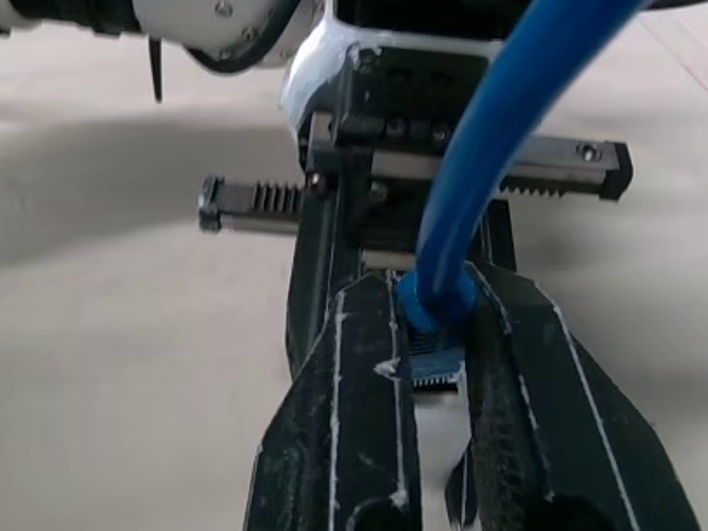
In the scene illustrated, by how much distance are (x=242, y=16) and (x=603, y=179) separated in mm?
118

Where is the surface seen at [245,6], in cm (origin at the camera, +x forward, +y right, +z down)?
(20.4, -3.3, -7.9)

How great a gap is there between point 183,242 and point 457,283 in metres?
0.19

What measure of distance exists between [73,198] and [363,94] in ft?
0.56

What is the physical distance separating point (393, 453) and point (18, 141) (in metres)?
0.28

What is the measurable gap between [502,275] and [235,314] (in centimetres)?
15.5

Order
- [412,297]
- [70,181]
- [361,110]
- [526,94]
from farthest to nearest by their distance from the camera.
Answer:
[70,181] > [361,110] > [412,297] > [526,94]

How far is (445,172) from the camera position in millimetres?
67

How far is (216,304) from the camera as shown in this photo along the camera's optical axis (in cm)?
23.4

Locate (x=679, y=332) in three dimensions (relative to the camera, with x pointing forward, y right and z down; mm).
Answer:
(229, 109, 22)

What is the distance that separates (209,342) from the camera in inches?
8.80

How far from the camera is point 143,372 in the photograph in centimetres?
21.6

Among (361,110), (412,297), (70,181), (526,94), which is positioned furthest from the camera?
(70,181)

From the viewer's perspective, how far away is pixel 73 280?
241mm

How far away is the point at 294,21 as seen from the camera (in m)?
0.21

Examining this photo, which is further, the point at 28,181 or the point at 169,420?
the point at 28,181

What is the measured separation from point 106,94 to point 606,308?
234mm

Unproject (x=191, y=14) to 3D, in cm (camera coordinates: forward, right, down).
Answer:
(20.9, -5.0, -7.8)

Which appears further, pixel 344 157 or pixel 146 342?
pixel 146 342

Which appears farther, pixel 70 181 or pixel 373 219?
pixel 70 181

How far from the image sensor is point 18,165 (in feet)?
0.92

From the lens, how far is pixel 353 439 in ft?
0.21

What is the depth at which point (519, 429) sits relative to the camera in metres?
0.06
